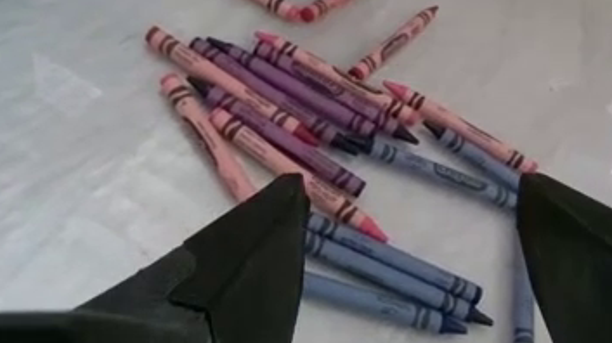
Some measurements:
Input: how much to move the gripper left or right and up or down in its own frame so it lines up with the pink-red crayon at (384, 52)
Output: Move 0.2 centimetres right and 2.2 centimetres down.
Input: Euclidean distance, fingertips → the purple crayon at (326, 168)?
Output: approx 13.6 centimetres
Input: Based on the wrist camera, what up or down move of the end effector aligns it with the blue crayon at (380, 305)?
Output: I'd say 9.3 centimetres down.
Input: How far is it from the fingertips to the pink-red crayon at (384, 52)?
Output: About 20.3 centimetres from the pink-red crayon at (384, 52).
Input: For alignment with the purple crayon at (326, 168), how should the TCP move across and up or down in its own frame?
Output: Shift 2.5 centimetres left and 5.3 centimetres down.
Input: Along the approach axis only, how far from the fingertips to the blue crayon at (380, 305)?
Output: About 8.3 centimetres along the axis.
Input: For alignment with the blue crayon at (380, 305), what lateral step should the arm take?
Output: Just about 0.2 centimetres left.
